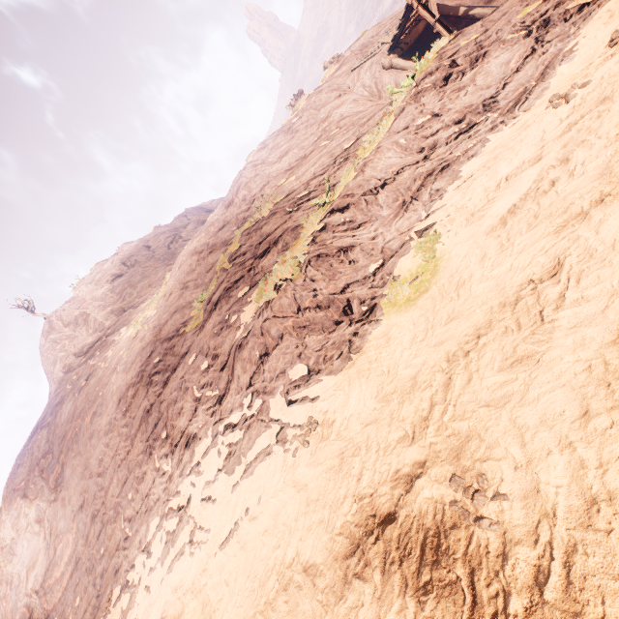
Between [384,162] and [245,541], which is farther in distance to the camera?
[384,162]

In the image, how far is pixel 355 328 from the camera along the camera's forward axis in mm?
5855

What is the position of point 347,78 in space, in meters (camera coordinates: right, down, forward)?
(1.97, -11.90, 15.97)

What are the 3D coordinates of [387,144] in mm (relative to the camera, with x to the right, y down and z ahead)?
(1965, -4163, 7812)

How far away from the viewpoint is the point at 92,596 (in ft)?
37.3

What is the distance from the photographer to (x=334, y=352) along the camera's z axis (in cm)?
586

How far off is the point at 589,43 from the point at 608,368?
706 centimetres

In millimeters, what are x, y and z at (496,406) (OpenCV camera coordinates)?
(1434, 745, 2371)

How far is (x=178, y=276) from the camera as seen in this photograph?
15.7 metres

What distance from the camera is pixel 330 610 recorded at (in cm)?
251

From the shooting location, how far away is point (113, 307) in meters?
29.7

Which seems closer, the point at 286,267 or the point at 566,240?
the point at 566,240

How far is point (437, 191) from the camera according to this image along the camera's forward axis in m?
6.23

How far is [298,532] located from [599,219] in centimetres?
449

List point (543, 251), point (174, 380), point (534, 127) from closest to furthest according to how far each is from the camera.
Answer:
point (543, 251) → point (534, 127) → point (174, 380)

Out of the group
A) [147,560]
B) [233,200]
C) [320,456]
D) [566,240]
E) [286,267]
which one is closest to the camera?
[566,240]

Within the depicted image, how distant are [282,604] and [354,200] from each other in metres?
7.21

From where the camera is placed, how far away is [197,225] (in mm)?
40281

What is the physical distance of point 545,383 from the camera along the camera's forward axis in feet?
6.93

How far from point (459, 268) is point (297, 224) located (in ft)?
21.1

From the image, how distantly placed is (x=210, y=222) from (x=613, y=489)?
56.1 feet

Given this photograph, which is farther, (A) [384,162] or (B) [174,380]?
(B) [174,380]

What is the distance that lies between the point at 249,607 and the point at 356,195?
7558 millimetres
